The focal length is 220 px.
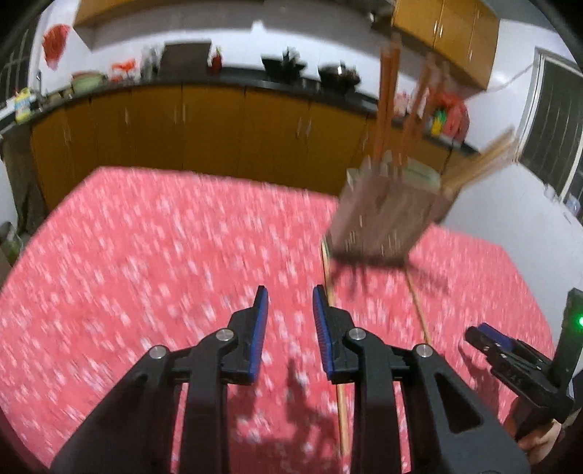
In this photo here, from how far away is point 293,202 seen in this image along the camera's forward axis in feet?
1.27

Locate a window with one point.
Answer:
(554, 128)

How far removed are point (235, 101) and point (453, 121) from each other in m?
1.74

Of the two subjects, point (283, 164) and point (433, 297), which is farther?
point (283, 164)

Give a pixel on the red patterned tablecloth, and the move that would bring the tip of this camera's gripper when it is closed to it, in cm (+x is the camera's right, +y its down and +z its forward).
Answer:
(164,255), offset (-15.2, -1.3, 10.9)

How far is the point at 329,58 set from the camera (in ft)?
4.43

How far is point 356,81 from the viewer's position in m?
1.22

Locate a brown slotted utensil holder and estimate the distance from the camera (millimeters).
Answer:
(386, 215), 249 millimeters

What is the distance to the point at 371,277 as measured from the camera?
293mm

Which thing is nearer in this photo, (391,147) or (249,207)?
(249,207)

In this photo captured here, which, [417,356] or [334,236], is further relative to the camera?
[334,236]

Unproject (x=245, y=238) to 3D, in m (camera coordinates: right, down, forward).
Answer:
(-0.061, 0.000, 0.296)

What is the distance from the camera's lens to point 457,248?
1.408 ft

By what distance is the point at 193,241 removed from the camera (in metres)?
0.27

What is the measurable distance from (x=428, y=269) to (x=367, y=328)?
0.644 feet

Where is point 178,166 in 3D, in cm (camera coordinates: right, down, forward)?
(-75.3, -48.2, 131.4)

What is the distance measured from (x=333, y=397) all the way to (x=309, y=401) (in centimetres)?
2.3

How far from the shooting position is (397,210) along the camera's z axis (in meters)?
0.24

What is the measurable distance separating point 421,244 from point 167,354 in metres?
0.45

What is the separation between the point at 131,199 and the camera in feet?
0.98
